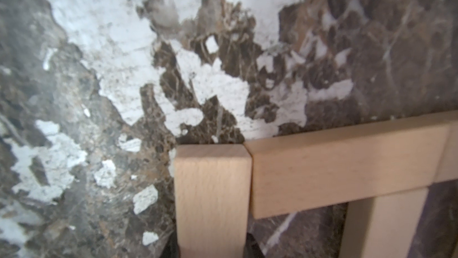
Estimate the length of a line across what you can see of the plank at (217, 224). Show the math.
Actual size ~ 2.8 cm
Endpoints: (176, 224), (246, 224)
Size in the image = 246 - 176 = 70 px
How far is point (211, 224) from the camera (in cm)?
7.5
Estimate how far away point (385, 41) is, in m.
0.080
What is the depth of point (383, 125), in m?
0.084
